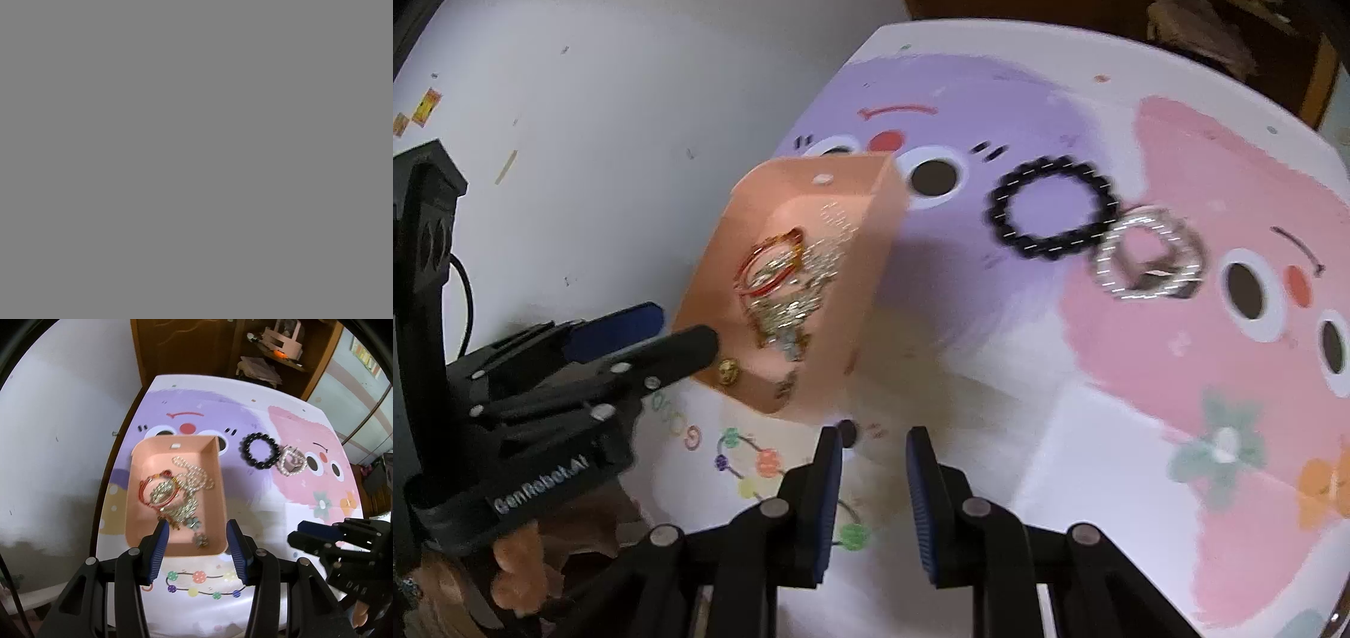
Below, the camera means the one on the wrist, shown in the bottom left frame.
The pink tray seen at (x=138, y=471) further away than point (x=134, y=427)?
No.
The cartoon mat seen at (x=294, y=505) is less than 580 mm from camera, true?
Yes.
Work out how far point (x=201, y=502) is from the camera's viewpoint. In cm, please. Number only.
23.1
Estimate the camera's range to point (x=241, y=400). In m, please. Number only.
0.346
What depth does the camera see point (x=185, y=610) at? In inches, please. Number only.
6.5
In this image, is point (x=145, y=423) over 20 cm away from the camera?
Yes.
